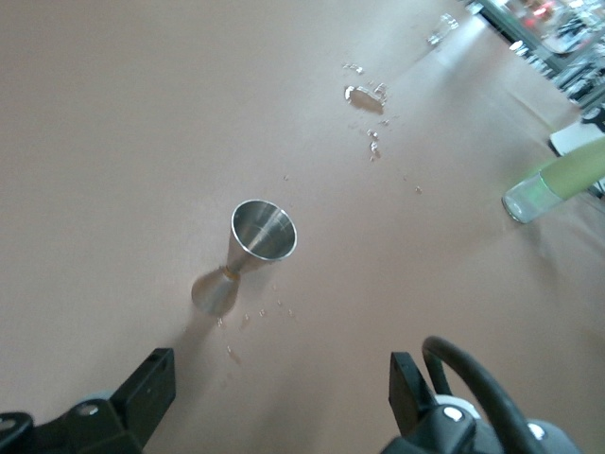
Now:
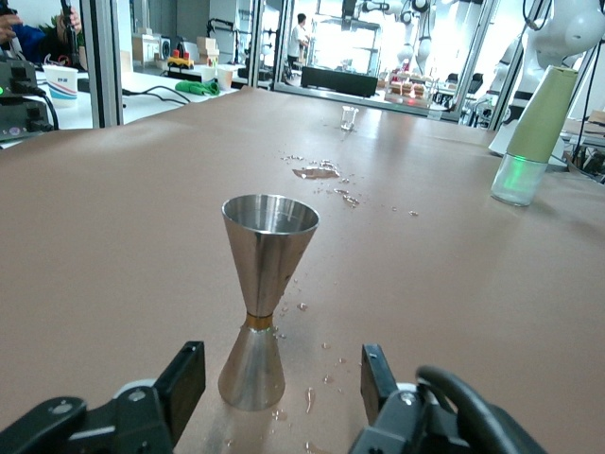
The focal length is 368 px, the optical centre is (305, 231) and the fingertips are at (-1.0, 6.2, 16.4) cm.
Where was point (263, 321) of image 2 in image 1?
[234, 276]
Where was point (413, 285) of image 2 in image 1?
[367, 264]
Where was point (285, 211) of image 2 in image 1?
[272, 234]
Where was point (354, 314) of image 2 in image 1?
[308, 271]
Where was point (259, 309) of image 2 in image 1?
[235, 270]
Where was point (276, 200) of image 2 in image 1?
[274, 218]
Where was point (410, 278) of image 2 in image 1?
[369, 256]
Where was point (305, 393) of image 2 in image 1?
[243, 316]
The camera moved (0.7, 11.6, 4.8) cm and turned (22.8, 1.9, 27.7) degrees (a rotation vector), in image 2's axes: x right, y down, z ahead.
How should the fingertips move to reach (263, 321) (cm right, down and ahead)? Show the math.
In image 1: (234, 276)
Lens distortion: small
Without the rotation = (234, 276) rotated by (-22.8, -1.9, -27.7) degrees = (282, 474)
Shift in y = 474 - 321 = 153 px
Pixels from centre = 474 - 231 = 243 px
Depth = (focal length * move down - pixels from centre * move ahead) / shift = (368 * 11.6 - 243 * 4.8) / 153 = (4268.8 - 1166.4) / 153 = 3102.4 / 153 = 20.3 cm
Right of the camera = (x - centre x) * depth / focal length = (263 - 305) * 20.3 / 368 = -2.3 cm
Down from the camera = (y - centre y) * depth / focal length = (321 - 231) * 20.3 / 368 = 5.0 cm
Offset = (right, down, depth) - fingertips = (-2.3, 5.0, 20.3) - (-1.0, 6.2, 16.4) = (-1.3, -1.2, 3.9) cm
Would closing now pinch that exact spot? no
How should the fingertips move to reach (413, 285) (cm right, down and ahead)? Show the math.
In image 1: (367, 264)
Lens distortion: small
Without the rotation = (367, 264) rotated by (-22.8, -1.9, -27.7) degrees = (407, 384)
Shift in y = 384 - 285 = 99 px
Pixels from centre = 384 - 231 = 153 px
Depth = (focal length * move down - pixels from centre * move ahead) / shift = (368 * 11.6 - 153 * 4.8) / 99 = (4268.8 - 734.4) / 99 = 3534.4 / 99 = 35.7 cm
Right of the camera = (x - centre x) * depth / focal length = (413 - 305) * 35.7 / 368 = 10.5 cm
Down from the camera = (y - centre y) * depth / focal length = (285 - 231) * 35.7 / 368 = 5.2 cm
Offset = (right, down, depth) - fingertips = (10.5, 5.2, 35.7) - (-1.0, 6.2, 16.4) = (11.5, -1.0, 19.3) cm
Would closing now pinch that exact spot? no
